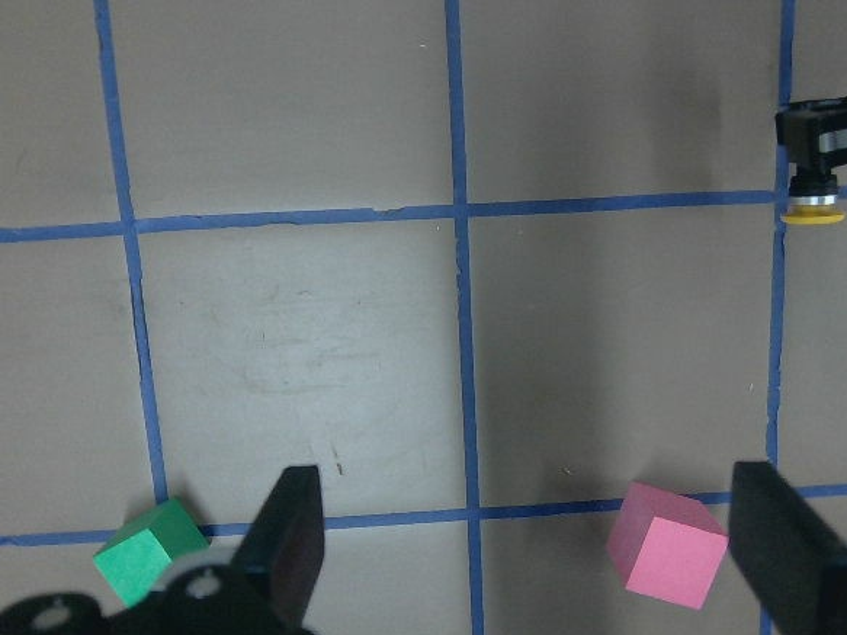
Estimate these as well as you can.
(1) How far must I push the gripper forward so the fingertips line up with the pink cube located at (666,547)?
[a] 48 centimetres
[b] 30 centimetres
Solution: b
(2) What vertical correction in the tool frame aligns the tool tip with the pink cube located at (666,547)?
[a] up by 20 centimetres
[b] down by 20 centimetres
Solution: b
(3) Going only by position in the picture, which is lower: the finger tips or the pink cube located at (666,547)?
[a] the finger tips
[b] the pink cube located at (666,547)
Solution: b
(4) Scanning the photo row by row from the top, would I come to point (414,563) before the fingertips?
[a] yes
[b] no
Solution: b
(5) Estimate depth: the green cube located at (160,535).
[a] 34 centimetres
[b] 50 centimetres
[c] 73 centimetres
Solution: b
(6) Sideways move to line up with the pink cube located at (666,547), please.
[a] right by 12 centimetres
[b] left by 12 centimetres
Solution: a
